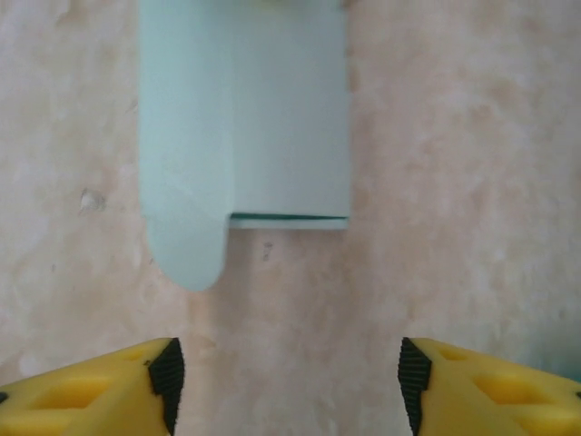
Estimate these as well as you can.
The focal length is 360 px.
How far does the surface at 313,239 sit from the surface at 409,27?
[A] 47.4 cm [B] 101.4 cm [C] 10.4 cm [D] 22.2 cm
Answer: [D]
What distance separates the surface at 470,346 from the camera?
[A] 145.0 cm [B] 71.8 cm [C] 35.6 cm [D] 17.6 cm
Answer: [C]
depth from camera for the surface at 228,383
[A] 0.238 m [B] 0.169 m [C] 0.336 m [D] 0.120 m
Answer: [A]
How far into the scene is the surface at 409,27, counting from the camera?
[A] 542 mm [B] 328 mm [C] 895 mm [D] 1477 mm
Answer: [B]
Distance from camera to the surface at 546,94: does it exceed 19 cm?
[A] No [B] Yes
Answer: [B]
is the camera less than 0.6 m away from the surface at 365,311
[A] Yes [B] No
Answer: [A]
